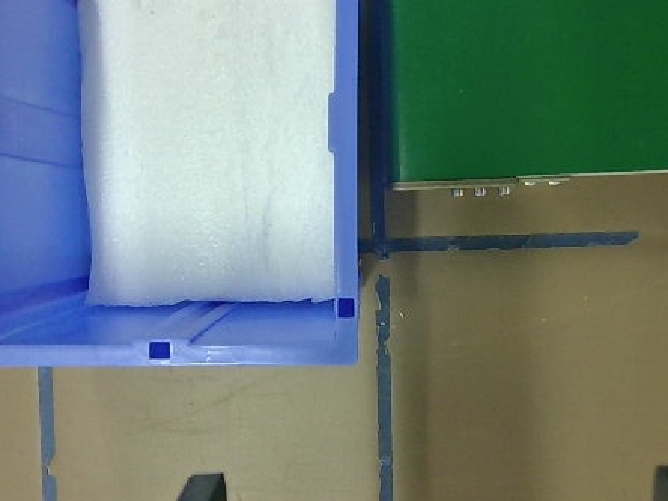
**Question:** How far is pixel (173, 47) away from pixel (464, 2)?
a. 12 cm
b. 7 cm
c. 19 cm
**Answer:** c

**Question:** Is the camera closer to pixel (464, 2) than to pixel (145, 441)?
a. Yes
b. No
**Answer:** a

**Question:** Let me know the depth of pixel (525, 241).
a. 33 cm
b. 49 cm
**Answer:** b

